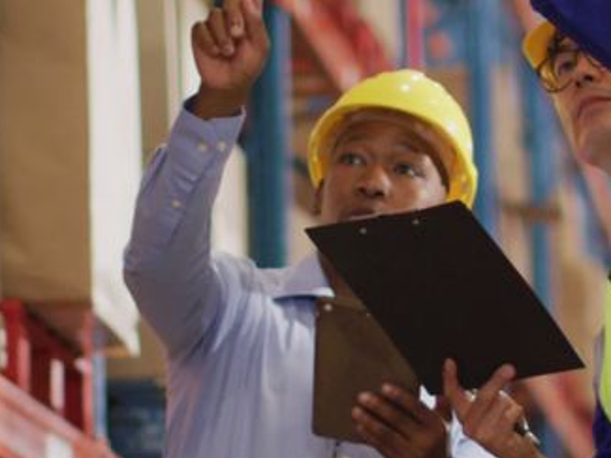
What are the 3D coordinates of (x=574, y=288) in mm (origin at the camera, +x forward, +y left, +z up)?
(15373, -1452, -319)

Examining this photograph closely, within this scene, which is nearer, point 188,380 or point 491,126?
point 188,380

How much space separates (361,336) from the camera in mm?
4763

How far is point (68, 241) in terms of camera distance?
6.17 metres

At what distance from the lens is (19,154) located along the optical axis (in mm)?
6180

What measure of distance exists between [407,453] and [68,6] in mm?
2234

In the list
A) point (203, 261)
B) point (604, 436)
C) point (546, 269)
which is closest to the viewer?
point (604, 436)

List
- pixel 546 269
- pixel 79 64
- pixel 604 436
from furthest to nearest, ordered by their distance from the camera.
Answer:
pixel 546 269, pixel 79 64, pixel 604 436

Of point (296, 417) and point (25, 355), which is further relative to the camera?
point (25, 355)

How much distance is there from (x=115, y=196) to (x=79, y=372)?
66 centimetres

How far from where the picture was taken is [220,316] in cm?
529

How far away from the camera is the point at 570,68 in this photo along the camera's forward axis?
404 centimetres

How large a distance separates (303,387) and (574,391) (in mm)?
10842

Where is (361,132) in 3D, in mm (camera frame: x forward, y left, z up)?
(5365, -106, 182)

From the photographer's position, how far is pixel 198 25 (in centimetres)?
452

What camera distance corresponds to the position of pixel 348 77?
9.56 m

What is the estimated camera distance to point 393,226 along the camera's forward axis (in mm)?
3813

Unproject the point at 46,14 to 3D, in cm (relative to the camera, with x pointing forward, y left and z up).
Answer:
(628, 56, 47)

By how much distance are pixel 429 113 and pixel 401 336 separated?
1.40m

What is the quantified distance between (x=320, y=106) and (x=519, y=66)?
23.2 ft

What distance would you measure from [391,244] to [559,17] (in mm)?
439

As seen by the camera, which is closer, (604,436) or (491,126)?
(604,436)

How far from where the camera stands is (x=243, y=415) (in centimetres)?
523
